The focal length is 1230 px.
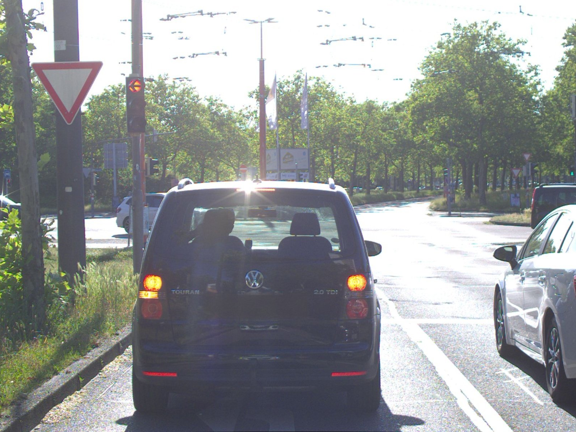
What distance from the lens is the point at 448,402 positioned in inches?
359

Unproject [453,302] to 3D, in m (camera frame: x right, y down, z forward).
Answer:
(2.40, 1.25, 17.93)

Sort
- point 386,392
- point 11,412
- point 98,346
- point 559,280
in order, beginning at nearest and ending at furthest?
point 11,412
point 559,280
point 386,392
point 98,346

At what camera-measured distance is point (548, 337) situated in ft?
31.8

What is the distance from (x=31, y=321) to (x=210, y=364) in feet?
14.7

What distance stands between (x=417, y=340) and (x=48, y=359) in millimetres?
4398

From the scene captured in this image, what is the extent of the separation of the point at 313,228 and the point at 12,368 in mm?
2575

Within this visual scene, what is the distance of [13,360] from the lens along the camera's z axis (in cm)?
969

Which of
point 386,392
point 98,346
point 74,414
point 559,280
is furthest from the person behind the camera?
point 98,346

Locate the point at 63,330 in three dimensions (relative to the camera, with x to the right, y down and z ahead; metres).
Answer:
(-2.20, 1.11, 12.10)

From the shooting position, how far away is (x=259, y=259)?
997 cm

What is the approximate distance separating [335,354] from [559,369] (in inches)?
88.6

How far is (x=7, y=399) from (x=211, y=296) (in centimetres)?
160

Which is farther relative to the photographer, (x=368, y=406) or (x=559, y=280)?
(x=559, y=280)

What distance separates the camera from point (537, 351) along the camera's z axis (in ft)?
33.8

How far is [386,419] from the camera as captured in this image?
27.9 feet

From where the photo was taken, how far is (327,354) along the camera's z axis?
26.0 feet

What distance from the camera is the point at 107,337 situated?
12.0 meters

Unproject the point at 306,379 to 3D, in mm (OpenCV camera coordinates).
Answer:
(115, 1037, 7900)

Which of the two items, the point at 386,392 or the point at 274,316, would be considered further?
the point at 386,392

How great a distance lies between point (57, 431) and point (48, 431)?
0.06 m

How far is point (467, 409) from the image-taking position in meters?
8.80

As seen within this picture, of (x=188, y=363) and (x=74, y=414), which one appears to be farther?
(x=74, y=414)
